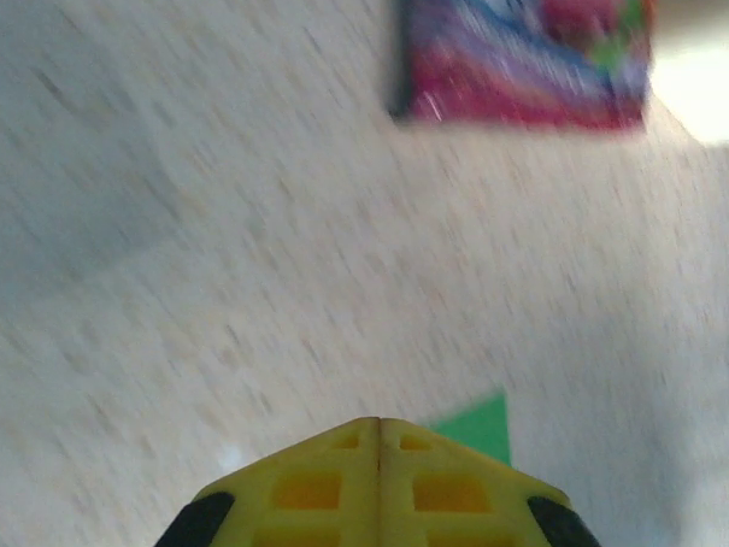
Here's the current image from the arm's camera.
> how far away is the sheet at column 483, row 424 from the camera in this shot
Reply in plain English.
The distance between the lens and the sheet at column 483, row 424 is 20 cm.
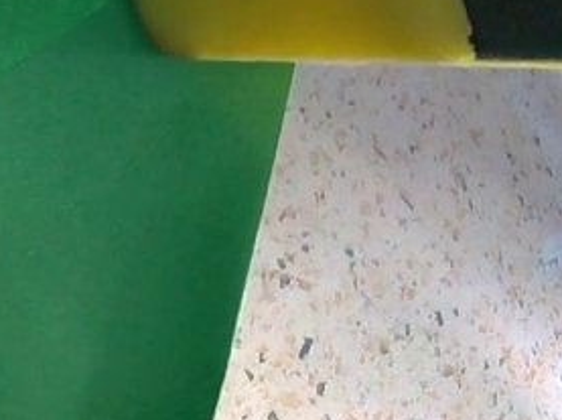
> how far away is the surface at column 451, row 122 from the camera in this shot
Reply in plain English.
The distance between the lens and the surface at column 451, row 122 is 23 cm.
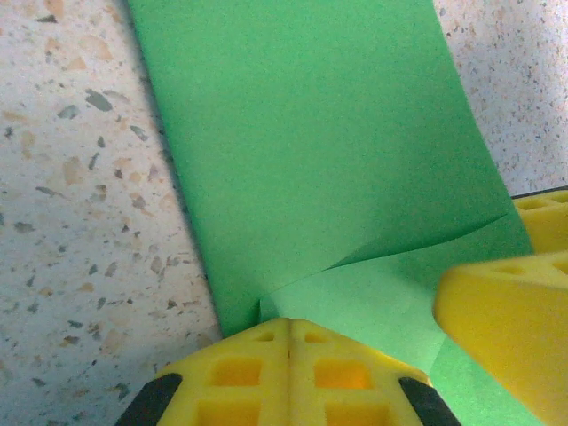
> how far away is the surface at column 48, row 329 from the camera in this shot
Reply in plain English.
The distance between the lens and the surface at column 48, row 329 is 7 cm.
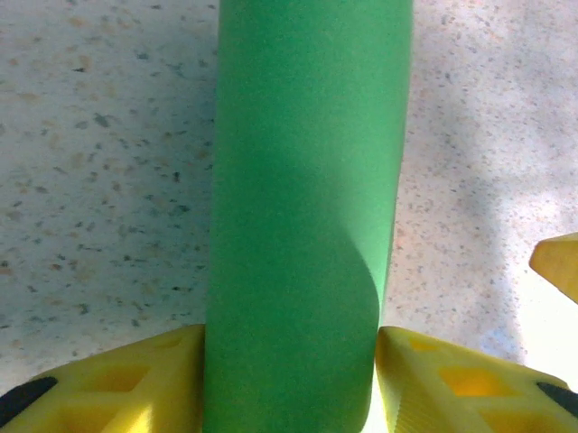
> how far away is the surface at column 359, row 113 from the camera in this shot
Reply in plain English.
The distance between the lens and the surface at column 359, row 113 is 7 cm.
